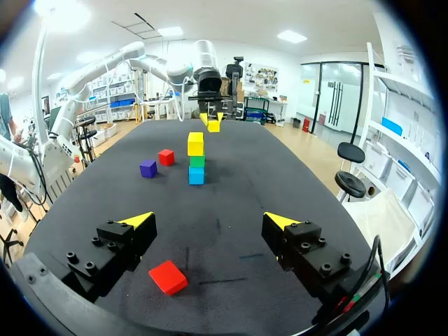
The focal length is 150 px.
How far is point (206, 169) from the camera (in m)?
0.36
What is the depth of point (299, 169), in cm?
38.4
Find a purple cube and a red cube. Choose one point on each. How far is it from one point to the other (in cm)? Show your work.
Purple cube: pixel (148, 167), depth ≈ 30.0 cm
Red cube: pixel (166, 276), depth ≈ 11.3 cm
Offset across the image ≈ 14.1 cm
Depth offset = 30.0 − 11.3 = 18.7 cm
Distance = √(offset across the image² + depth offset²) = √(14.1² + 18.7²) = 23.4 cm
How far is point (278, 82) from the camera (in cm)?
416.0
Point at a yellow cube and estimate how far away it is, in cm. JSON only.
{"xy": [194, 150], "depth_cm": 28.5}
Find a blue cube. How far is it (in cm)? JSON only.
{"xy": [197, 174], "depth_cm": 29.7}
